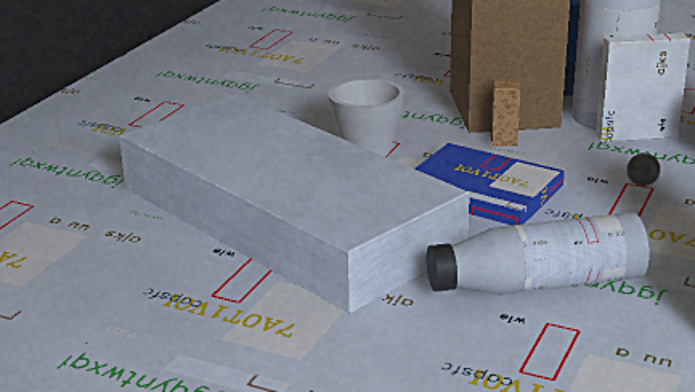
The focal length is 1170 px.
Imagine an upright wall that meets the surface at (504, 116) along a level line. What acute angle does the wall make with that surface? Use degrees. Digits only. 0
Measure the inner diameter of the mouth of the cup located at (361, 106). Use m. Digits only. 0.053
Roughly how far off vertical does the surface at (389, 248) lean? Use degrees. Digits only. 0
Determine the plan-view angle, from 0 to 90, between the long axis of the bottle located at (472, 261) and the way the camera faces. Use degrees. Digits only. 80
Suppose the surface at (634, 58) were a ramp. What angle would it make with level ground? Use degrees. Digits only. 90
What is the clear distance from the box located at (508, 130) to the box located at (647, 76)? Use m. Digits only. 0.067
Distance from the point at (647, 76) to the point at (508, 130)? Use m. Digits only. 0.120
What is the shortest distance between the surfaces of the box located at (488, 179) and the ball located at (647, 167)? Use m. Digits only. 0.048
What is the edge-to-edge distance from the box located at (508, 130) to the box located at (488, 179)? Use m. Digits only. 0.037
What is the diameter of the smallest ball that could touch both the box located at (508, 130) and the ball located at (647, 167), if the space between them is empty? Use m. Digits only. 0.099
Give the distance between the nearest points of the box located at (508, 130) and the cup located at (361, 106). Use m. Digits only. 0.072
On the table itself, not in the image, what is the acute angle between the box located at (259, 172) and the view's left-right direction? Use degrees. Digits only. 46
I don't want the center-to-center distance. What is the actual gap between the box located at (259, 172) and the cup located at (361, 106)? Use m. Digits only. 0.035
